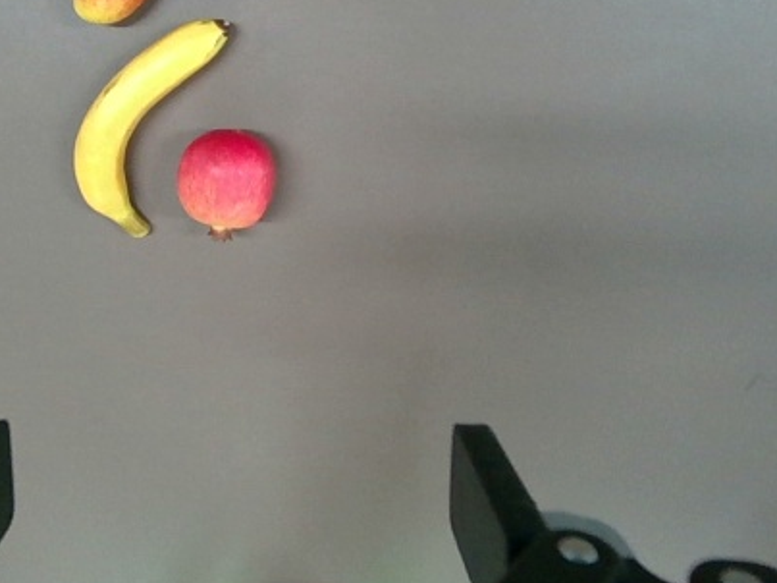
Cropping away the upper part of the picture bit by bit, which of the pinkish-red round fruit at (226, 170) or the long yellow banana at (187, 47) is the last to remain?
The pinkish-red round fruit
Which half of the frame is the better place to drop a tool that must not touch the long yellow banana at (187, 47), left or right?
Right
